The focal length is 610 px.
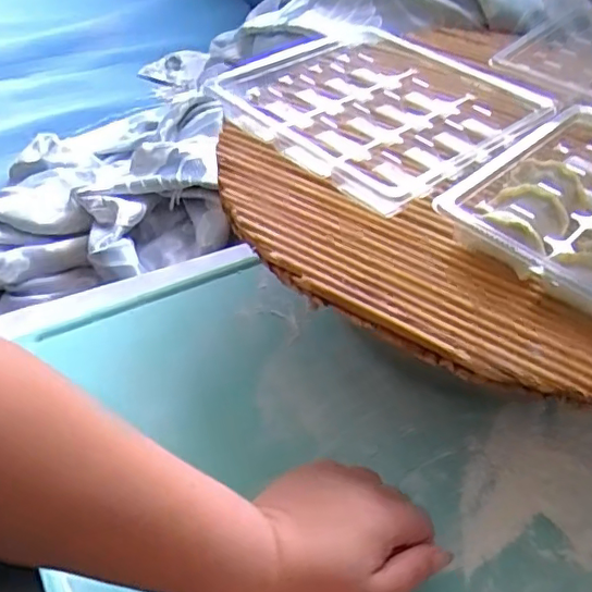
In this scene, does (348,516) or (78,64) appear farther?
(78,64)

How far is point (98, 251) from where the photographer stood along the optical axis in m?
0.65

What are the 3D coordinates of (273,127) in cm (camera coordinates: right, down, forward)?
(-1.7, -12.9, 47.1)

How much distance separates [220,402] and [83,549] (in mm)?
191

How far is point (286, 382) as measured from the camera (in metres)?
0.47

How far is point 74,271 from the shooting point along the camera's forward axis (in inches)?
28.07

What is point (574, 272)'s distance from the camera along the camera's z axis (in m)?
0.36

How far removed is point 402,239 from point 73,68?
991mm

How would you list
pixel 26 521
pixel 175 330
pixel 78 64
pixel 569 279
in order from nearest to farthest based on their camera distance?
1. pixel 26 521
2. pixel 569 279
3. pixel 175 330
4. pixel 78 64

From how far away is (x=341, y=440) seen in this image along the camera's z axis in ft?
1.42

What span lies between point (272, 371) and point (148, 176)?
349mm

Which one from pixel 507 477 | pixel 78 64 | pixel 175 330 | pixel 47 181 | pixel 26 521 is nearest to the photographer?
pixel 26 521

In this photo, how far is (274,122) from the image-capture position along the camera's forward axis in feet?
1.55

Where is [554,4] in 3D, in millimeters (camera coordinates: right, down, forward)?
(277, -311, 655)

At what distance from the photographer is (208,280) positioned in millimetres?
543

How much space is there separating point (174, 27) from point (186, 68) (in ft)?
0.48

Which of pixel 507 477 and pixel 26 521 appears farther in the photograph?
pixel 507 477

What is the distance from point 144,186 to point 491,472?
1.587 ft

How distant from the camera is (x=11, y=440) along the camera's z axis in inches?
8.76

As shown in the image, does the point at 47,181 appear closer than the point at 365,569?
No

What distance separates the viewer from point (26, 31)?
1254 mm

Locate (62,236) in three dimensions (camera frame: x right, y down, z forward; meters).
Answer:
(-0.270, -0.069, 0.709)

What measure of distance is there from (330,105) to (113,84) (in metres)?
0.75
